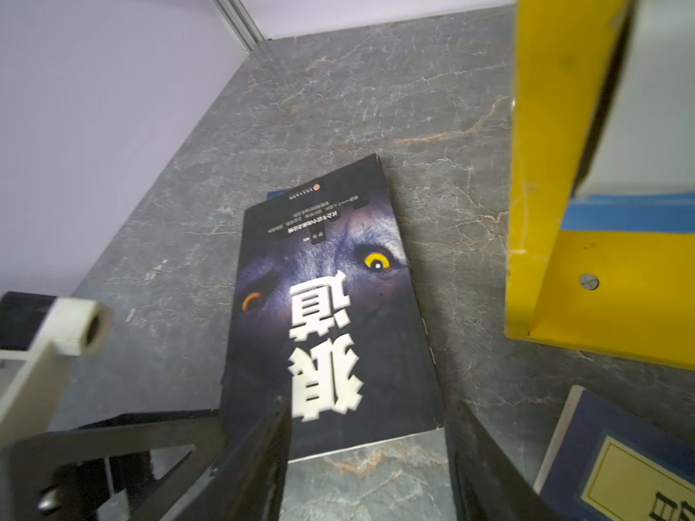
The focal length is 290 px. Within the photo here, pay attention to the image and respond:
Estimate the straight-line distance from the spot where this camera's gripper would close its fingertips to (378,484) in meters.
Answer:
0.12

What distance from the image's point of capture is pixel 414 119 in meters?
0.30

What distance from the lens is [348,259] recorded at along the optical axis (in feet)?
0.78

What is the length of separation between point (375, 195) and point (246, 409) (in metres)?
0.18

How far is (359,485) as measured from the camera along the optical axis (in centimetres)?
19.1

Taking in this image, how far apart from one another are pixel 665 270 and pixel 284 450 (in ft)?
0.69

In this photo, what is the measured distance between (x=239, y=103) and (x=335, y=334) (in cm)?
44.5

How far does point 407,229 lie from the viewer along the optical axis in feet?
0.83

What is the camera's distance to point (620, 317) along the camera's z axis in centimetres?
15.2

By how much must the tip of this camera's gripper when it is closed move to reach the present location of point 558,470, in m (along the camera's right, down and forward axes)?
(0.098, 0.048, 0.043)

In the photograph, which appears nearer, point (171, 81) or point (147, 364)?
point (147, 364)

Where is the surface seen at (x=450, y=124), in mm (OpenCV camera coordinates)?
(102, -125, 277)

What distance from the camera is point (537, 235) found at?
77 millimetres

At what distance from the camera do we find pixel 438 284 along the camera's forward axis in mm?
220

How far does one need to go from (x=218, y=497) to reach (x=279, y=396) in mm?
142

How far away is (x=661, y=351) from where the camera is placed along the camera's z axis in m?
0.14

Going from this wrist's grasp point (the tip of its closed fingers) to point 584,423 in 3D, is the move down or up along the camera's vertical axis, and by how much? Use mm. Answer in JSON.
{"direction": "down", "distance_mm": 27}

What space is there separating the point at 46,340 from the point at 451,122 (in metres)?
0.34

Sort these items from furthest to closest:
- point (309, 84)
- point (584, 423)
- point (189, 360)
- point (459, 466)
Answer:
point (309, 84)
point (189, 360)
point (584, 423)
point (459, 466)

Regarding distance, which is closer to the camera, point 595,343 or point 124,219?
point 595,343

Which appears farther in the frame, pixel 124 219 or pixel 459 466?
pixel 124 219

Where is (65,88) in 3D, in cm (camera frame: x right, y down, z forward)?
(-39.9, -23.0, 43.6)

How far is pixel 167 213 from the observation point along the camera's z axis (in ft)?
1.46

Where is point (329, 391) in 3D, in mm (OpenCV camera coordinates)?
(-11, 79, 194)

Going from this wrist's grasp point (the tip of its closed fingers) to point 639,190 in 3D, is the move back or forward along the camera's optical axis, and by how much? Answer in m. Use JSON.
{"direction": "back", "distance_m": 0.043}

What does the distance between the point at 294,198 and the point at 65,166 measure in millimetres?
405

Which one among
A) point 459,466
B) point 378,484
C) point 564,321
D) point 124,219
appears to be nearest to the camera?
point 459,466
